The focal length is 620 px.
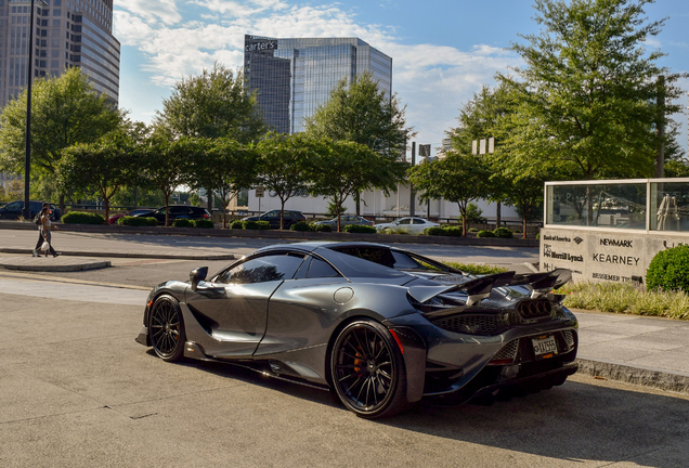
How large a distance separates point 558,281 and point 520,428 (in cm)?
123

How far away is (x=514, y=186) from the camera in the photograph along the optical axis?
113 ft

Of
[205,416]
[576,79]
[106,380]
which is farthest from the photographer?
[576,79]

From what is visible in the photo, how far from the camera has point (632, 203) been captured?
1295 centimetres

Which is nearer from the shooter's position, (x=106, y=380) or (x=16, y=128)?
(x=106, y=380)

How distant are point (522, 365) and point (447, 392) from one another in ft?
2.25

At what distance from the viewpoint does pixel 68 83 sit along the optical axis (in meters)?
45.7

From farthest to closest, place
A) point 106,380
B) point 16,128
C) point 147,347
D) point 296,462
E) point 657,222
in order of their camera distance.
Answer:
point 16,128
point 657,222
point 147,347
point 106,380
point 296,462

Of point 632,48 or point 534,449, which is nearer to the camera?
point 534,449

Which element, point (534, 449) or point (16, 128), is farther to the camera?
point (16, 128)

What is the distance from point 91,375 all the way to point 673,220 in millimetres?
10940

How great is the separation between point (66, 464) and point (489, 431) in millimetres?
2815

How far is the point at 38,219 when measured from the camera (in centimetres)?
2066

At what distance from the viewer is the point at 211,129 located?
46.1 metres

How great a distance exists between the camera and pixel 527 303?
15.3 ft

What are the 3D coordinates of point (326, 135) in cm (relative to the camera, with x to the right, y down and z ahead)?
(-138, -756, 4753)

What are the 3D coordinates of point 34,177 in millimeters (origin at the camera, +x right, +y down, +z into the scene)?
(-24486, -4487, 48656)

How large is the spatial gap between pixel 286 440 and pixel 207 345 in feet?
6.50

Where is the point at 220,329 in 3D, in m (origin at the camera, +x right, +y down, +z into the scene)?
(-1.17, 0.91, 5.84)

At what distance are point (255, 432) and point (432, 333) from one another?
1.43 m

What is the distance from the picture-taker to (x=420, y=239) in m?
32.9

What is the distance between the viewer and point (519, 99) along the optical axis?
84.1 feet

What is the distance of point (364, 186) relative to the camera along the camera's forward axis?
37375 millimetres
